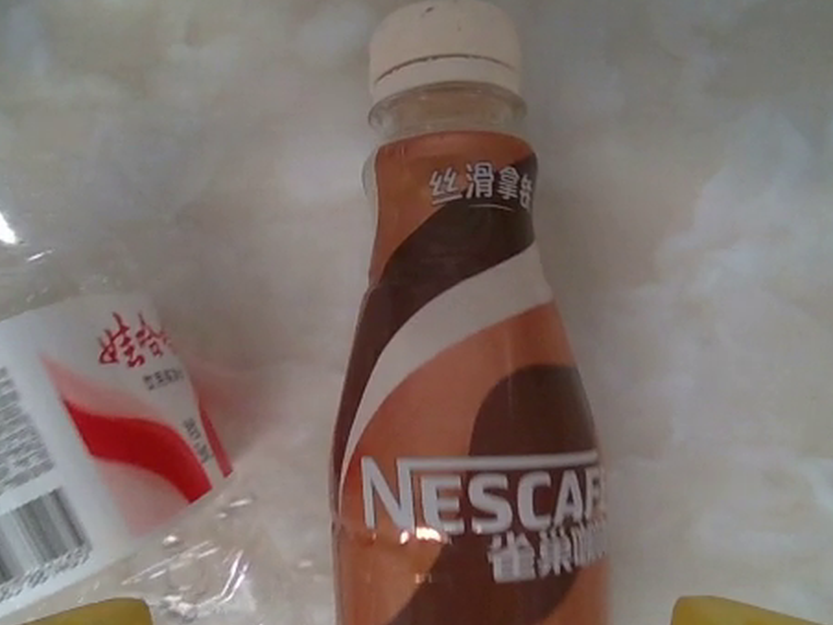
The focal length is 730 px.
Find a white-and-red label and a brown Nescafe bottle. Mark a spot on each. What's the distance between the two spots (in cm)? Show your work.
White-and-red label: pixel (21, 445), depth ≈ 12.9 cm
Brown Nescafe bottle: pixel (472, 445), depth ≈ 12.6 cm
Difference across the image ≈ 8.0 cm
Depth difference = 12.9 - 12.6 = 0.3 cm
Straight-line distance = sqrt(difference across the image^2 + depth difference^2) = sqrt(8.0^2 + 0.3^2) = 8.0 cm
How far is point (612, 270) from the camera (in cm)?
17.2
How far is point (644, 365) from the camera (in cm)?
17.4
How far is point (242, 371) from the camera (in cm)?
18.6
